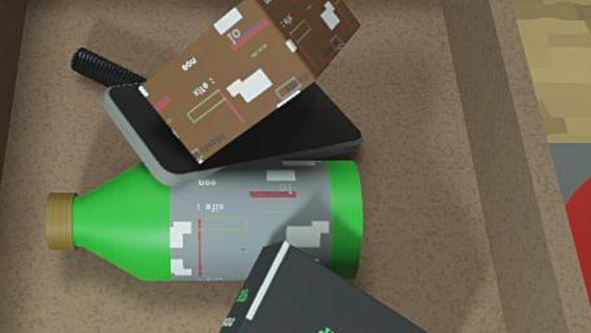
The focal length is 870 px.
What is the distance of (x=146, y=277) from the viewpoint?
0.434 m

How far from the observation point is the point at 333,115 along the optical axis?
51.5 cm

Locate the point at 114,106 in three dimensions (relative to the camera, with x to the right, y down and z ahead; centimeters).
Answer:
(-9.2, -3.1, 43.8)

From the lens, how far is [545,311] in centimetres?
41.1

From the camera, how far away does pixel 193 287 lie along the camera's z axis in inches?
18.17

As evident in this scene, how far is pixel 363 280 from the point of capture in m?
0.473

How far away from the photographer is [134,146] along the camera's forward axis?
42.8cm

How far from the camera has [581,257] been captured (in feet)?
1.568

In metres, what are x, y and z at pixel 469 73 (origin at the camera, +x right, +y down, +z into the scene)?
(0.103, -0.055, 0.535)

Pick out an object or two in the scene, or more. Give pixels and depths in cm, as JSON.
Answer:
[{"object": "bottle", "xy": [215, 220], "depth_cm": 42.0}]

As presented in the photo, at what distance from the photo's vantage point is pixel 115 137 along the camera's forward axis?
0.515 metres
